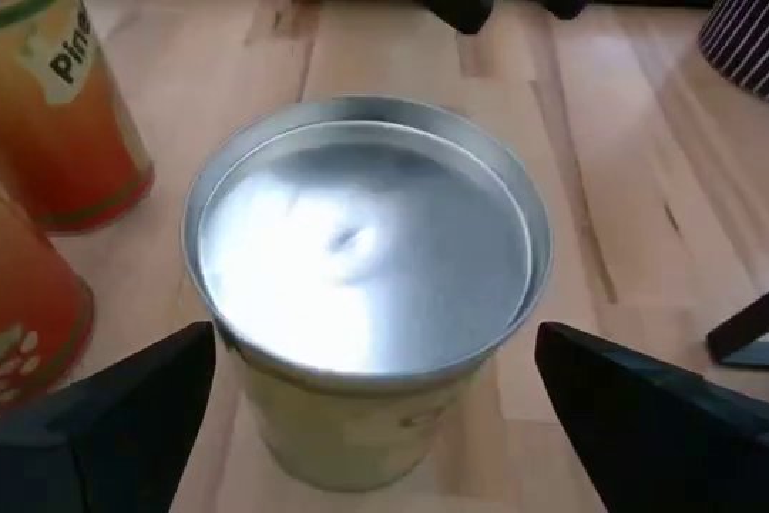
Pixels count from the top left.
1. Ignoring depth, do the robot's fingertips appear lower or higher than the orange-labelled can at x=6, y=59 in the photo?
The robot's fingertips are lower in the photo.
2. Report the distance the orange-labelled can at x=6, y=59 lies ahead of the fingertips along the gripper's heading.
It's 61 mm.
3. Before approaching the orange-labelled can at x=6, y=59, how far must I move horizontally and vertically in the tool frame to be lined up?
Move 116 mm to the left and 64 mm up.
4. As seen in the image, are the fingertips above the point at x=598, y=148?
No.
